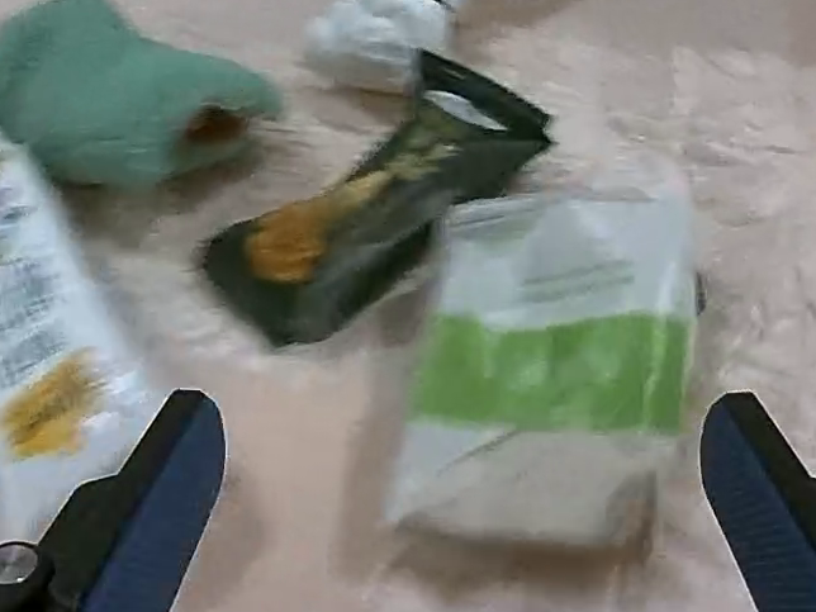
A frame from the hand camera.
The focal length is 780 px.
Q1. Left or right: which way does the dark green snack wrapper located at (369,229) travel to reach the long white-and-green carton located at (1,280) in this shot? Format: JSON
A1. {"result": "left"}

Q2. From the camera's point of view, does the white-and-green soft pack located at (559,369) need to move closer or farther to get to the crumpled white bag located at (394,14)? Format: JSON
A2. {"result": "farther"}

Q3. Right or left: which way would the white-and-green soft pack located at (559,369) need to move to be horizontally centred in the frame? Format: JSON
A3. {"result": "left"}

